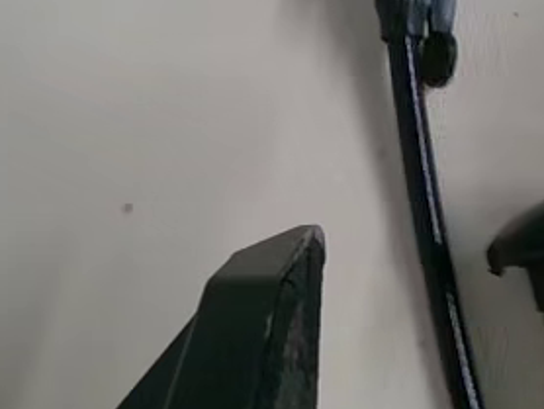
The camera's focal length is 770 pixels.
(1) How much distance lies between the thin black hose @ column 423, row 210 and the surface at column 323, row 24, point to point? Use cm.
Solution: 6 centimetres.
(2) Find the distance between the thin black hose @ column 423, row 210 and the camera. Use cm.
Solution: 18 centimetres.
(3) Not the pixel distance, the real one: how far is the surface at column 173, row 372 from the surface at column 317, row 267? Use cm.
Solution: 4 centimetres.
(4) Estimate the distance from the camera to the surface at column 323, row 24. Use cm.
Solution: 20 centimetres.
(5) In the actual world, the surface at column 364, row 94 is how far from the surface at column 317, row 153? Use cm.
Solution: 2 centimetres.
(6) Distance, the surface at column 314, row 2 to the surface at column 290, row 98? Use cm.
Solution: 3 centimetres.
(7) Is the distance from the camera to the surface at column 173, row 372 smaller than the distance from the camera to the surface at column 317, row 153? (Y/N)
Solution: Y.
